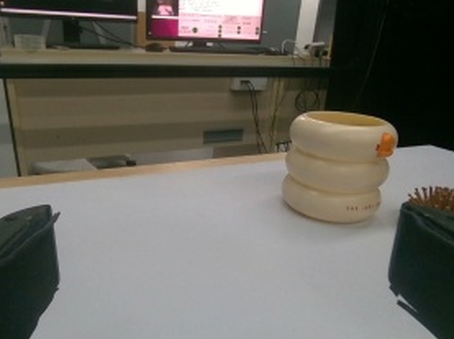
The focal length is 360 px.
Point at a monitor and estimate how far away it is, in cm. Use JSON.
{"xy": [202, 22], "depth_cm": 177.0}
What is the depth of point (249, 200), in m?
0.410
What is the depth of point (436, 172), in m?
0.525
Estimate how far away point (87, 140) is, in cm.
148.1
